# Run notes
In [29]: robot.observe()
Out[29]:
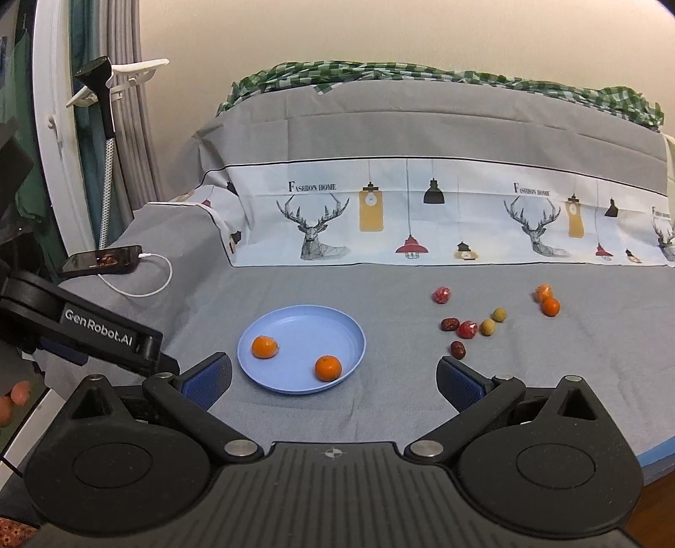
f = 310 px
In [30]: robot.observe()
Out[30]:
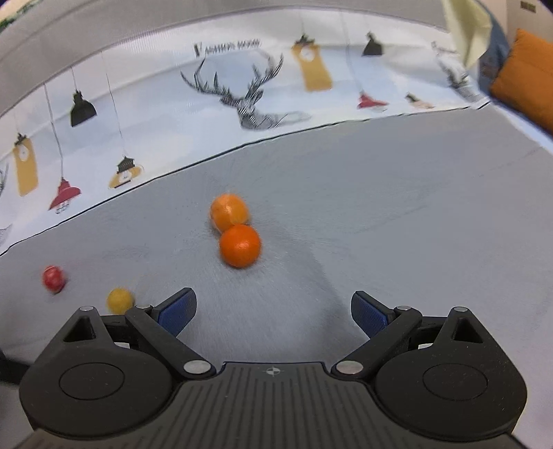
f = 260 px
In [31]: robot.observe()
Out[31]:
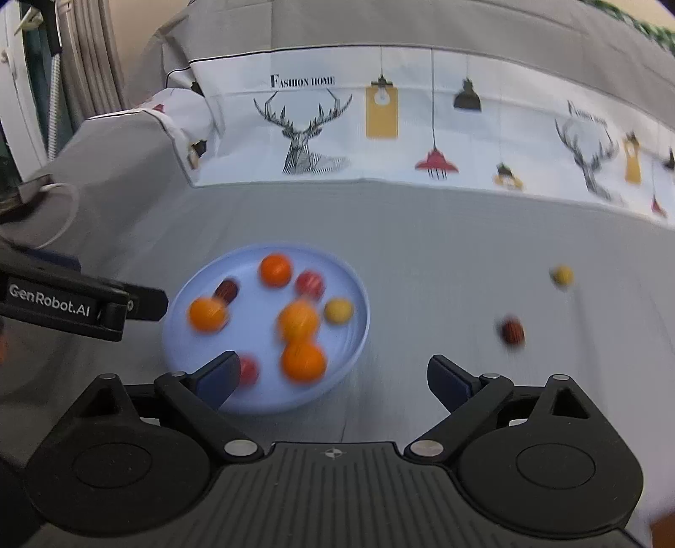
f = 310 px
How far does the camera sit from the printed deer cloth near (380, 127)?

53.8 cm

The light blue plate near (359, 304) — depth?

29.8 cm

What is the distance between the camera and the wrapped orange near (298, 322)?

27.0 cm

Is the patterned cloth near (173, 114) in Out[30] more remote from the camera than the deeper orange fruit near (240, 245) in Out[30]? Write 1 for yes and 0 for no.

1

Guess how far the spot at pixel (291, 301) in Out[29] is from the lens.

62.2 cm

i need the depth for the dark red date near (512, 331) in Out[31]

27.3 cm

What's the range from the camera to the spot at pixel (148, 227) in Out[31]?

42.2 cm

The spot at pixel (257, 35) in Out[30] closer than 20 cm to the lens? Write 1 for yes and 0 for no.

0

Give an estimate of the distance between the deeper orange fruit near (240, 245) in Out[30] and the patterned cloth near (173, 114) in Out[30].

32.2 cm

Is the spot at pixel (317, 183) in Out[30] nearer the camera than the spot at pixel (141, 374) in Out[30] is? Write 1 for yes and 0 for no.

0

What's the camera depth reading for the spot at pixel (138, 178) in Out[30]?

34.5 cm

